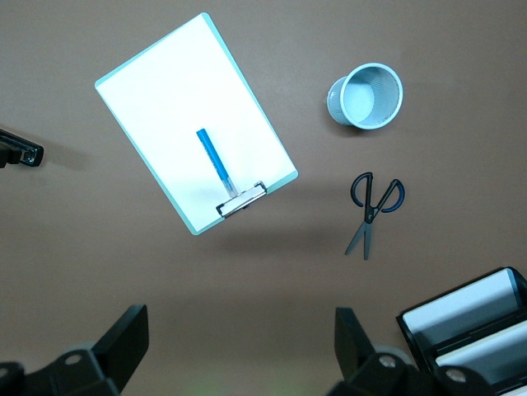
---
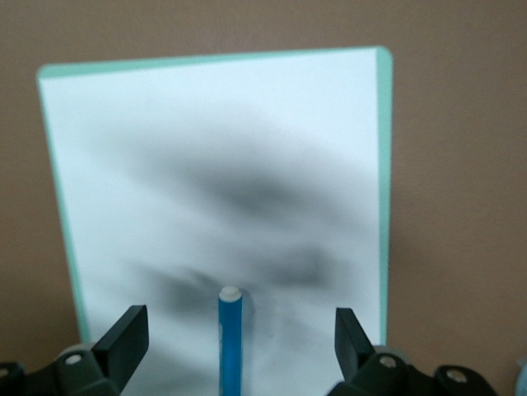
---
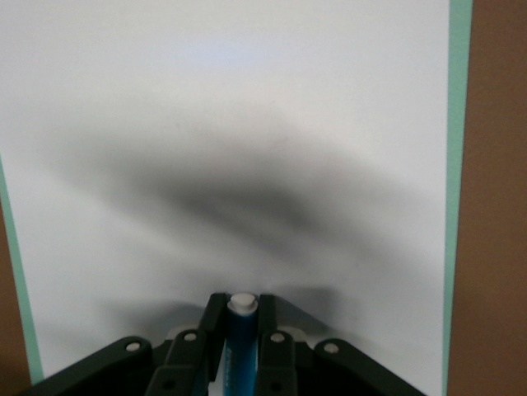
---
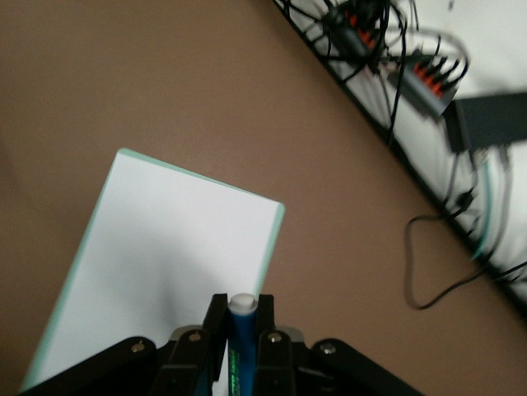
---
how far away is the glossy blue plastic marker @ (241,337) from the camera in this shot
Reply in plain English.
In camera coordinates, the glossy blue plastic marker @ (241,337) has a depth of 14.7 cm.
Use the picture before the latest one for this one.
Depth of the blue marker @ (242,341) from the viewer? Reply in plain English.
Relative to the camera, the blue marker @ (242,341) sits at a depth of 14.5 cm.
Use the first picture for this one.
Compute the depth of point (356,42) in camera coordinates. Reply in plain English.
From the lens, point (356,42) is about 52.2 cm away.
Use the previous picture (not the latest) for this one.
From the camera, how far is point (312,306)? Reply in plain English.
The camera sees point (312,306) at a depth of 16.1 cm.
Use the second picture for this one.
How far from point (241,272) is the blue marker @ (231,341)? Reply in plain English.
The vector from the blue marker @ (231,341) to point (241,272) has a length of 4.7 cm.
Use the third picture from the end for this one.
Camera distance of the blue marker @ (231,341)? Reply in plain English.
The blue marker @ (231,341) has a depth from the camera of 21.7 cm.
